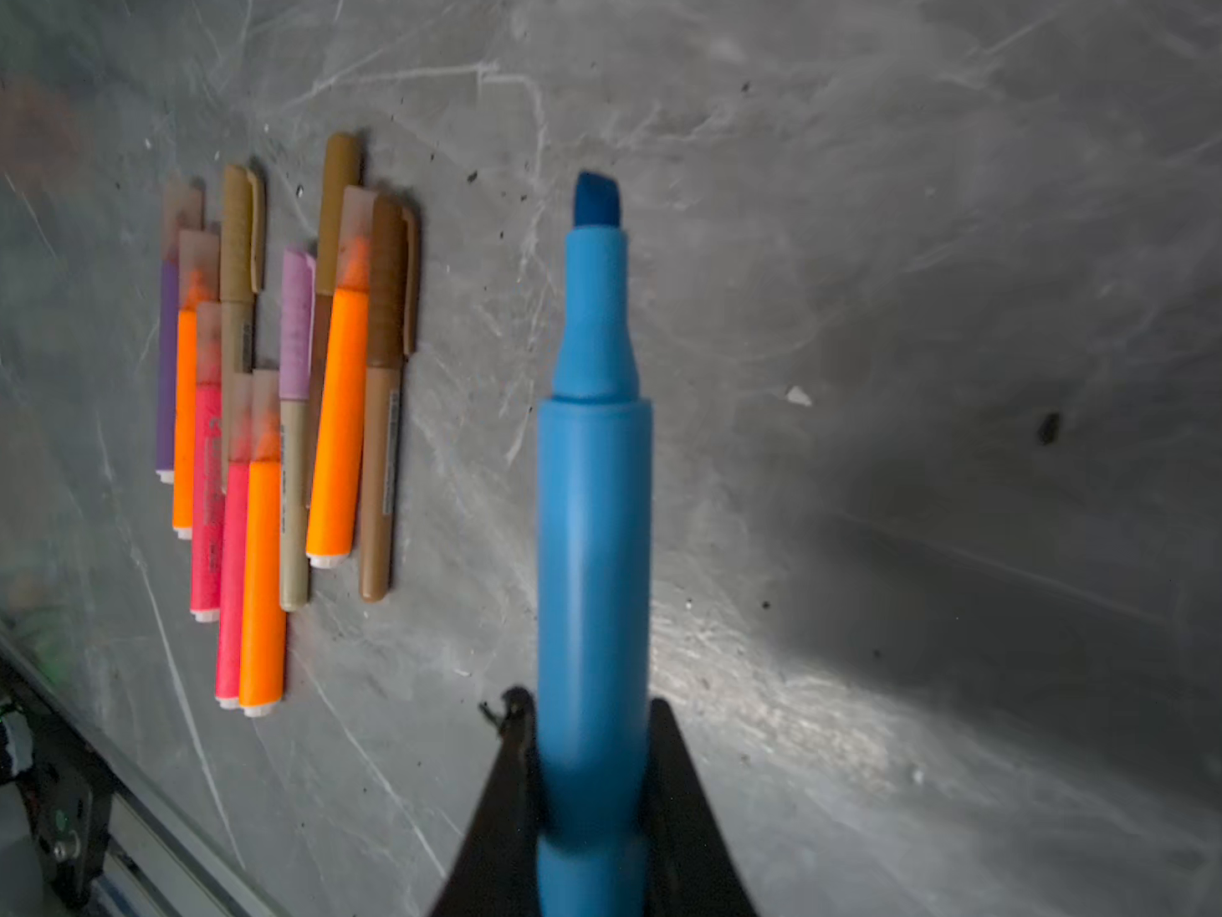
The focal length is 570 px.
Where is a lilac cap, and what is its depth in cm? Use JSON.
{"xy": [296, 305], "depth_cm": 22.6}
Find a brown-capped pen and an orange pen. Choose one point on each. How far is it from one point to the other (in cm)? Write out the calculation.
Brown-capped pen: at (391, 312), depth ≈ 20.2 cm
Orange pen: at (335, 483), depth ≈ 21.0 cm
Difference in the image plane ≈ 6.3 cm
Depth difference = 21.0 − 20.2 = 0.8 cm
Distance = √(difference in the image plane² + depth difference²) = √(6.3² + 0.8²) = 6.4 cm
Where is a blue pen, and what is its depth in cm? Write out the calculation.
Pixel: (597, 413)
Edge pixels: (539, 549), (650, 551)
Apparent size = √((650 − 539)² + (551 − 549)²) = 111 px
Physical size ≈ 1.4 cm
Distance from the camera = focal length × physical size / apparent size = 570 × 1.4 / 111 = 7.2 cm
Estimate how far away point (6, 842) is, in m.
0.303
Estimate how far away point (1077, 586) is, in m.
0.117
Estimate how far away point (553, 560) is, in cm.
6.9
